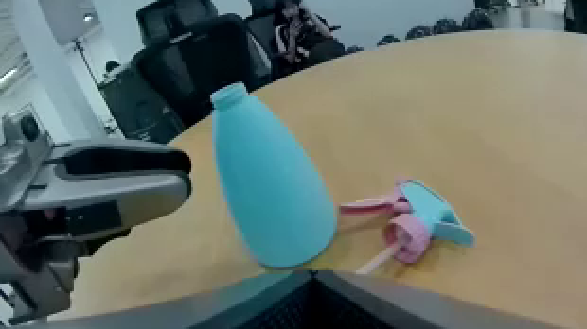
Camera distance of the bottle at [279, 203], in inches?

The camera is 8.1 in from the bottle at [279, 203].

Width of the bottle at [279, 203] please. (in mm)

71 mm

